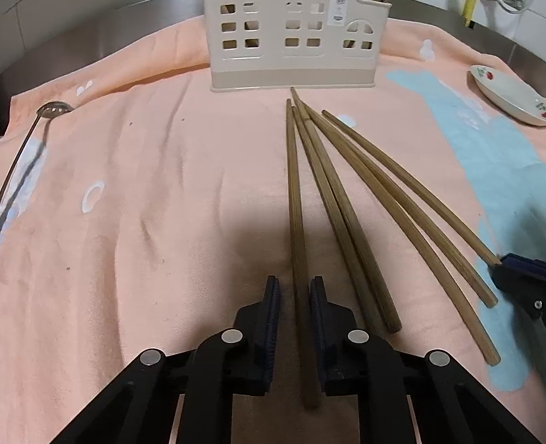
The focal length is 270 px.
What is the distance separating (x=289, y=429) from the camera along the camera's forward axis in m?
0.087

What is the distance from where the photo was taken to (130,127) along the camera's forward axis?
0.720 ft

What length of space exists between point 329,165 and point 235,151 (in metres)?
0.069

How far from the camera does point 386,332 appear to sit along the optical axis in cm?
11.0

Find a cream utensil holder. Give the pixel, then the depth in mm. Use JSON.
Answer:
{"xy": [292, 25], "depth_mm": 204}

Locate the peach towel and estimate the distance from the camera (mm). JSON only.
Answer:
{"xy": [163, 198], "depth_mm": 163}

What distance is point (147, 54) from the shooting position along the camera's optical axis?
0.263m

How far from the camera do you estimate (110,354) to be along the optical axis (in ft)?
0.339

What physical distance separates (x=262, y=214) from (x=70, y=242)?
135 millimetres

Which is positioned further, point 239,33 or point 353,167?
point 239,33

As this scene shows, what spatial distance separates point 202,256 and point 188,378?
0.257 feet

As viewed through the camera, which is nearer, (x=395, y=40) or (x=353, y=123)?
(x=353, y=123)

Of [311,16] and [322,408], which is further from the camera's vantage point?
[311,16]

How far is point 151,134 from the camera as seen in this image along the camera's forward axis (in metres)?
0.209

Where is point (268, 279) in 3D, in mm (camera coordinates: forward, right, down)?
(120, -2, 26)

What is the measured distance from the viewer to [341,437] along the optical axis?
0.083 m

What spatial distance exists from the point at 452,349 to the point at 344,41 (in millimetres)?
284

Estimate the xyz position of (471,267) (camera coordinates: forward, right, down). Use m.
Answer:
(0.125, 0.118, 0.028)

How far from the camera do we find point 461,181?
17.4cm
